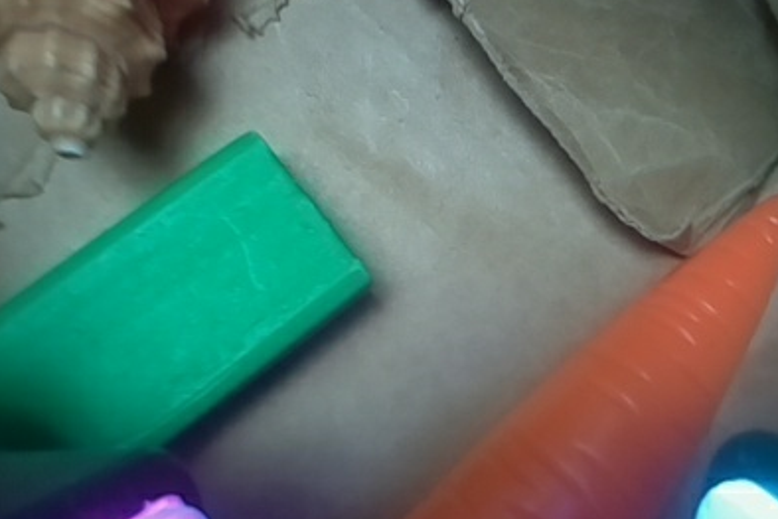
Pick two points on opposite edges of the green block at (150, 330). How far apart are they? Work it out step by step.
Real span ≈ 2.8 cm
Edges: (89, 245), (206, 408)
Apparent span = √((206 - 89)² + (408 - 245)²) = 201 px
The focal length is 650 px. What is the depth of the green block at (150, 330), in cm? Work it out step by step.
Depth = focal length × real span / apparent span = 650 × 2.8 / 201 = 9.1 cm
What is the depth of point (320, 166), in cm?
11.1
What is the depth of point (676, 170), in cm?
11.6
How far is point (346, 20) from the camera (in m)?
0.116
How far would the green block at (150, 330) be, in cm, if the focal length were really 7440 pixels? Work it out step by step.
Depth = focal length × real span / apparent span = 7440 × 2.8 / 201 = 103.6 cm
